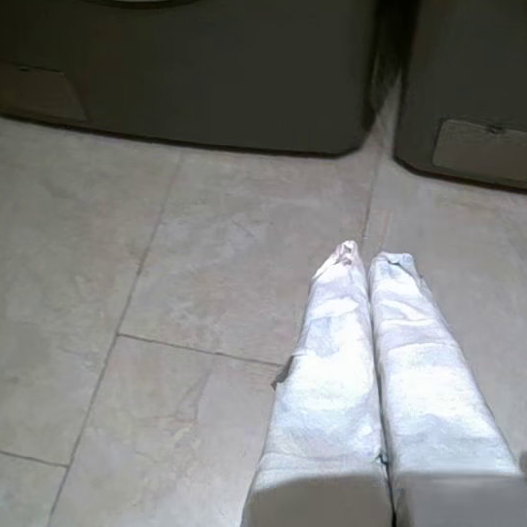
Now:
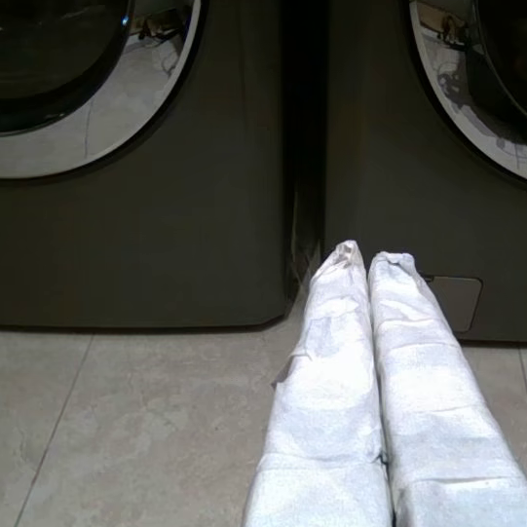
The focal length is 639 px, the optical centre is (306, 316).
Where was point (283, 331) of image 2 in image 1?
[357, 161]
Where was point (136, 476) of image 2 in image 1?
[222, 279]
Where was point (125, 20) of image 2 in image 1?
out of view
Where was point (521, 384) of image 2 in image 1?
out of view
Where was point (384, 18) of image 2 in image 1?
out of view
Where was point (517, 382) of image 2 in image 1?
out of view
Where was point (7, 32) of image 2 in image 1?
out of view
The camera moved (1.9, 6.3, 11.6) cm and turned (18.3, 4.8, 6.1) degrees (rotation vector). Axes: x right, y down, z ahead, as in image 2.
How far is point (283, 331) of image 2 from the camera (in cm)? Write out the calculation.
In image 1: (357, 161)
Lens distortion: small
With the camera's turn undone = (357, 161) rotated by (-18.3, -4.8, -6.1) degrees = (297, 366)
Parallax in y = 366 - 331 = 35 px
Pixels from centre = 366 - 316 = 50 px
Depth = (focal length * move down - pixels from centre * move ahead) / parallax = (639 * 6.3 - 50 * 11.6) / 35 = (4025.7 - 580) / 35 = 3445.7 / 35 = 98.4 cm
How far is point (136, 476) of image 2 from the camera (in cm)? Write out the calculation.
In image 1: (222, 279)
Lens distortion: small
With the camera's turn undone = (222, 279) rotated by (-18.3, -4.8, -6.1) degrees = (170, 501)
Parallax in x = 170 - 136 = 34 px
Pixels from centre = 170 - 306 = -136 px
Depth = (focal length * move right - pixels from centre * move ahead) / parallax = (639 * 1.9 - (-136) * 11.6) / 34 = (1214.1 - (-1577.6)) / 34 = 2791.7 / 34 = 82.1 cm
